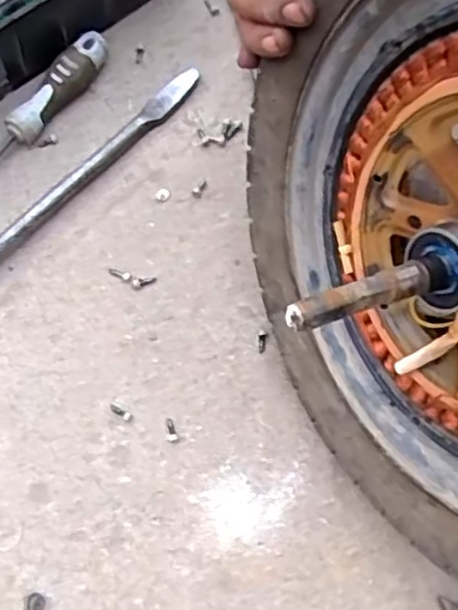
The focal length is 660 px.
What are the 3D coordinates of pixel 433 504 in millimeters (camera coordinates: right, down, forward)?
(110, 110, 376)

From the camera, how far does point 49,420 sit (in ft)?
1.530

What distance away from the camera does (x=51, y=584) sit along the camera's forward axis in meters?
0.427

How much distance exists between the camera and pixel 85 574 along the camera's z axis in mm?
432

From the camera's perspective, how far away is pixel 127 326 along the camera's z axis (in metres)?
0.498

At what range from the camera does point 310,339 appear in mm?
442

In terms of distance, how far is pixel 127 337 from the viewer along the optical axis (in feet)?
1.622

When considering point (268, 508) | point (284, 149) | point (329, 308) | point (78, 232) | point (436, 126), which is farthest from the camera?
point (78, 232)

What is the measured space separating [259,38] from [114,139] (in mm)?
200

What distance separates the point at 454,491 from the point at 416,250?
13.7 cm

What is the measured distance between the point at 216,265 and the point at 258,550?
21.2 centimetres

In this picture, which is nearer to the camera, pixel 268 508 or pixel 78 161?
pixel 268 508

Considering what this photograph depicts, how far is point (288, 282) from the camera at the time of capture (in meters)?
0.449

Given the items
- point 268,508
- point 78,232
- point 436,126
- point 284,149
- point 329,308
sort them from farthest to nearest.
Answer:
point 78,232 → point 268,508 → point 284,149 → point 436,126 → point 329,308

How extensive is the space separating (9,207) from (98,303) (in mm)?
113

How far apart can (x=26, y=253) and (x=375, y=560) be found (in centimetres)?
33.8

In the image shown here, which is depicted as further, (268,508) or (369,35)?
(268,508)

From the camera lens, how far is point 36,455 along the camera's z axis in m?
0.456

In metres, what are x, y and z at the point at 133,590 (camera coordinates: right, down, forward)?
(-0.064, 0.191, 0.432)

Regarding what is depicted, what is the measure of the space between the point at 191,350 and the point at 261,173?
14.1 centimetres

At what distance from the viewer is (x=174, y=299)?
1.672ft

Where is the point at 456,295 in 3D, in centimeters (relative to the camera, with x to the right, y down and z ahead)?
(10.0, -0.4, 31.3)

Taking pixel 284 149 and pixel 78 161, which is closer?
pixel 284 149
